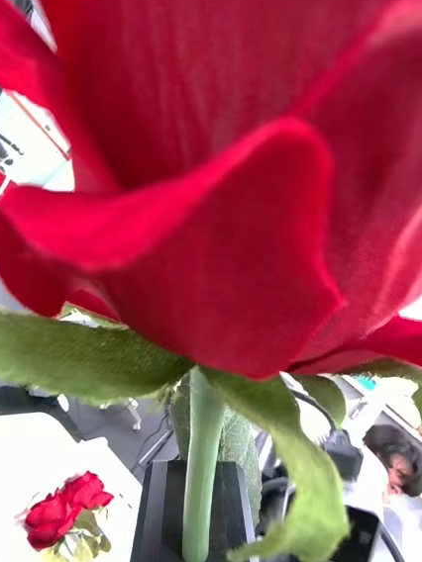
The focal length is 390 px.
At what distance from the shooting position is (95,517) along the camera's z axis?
0.681 m

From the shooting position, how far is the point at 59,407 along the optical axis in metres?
2.819

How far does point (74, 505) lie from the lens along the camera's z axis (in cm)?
63.4

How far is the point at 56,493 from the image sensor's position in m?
0.640

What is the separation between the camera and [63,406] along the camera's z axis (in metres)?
2.875

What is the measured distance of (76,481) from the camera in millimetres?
691

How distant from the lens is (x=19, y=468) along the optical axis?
70.5 cm

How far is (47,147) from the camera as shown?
507.9 cm

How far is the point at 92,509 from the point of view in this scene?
682 mm

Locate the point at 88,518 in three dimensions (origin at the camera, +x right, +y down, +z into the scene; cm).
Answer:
(-21.2, 41.5, 66.4)
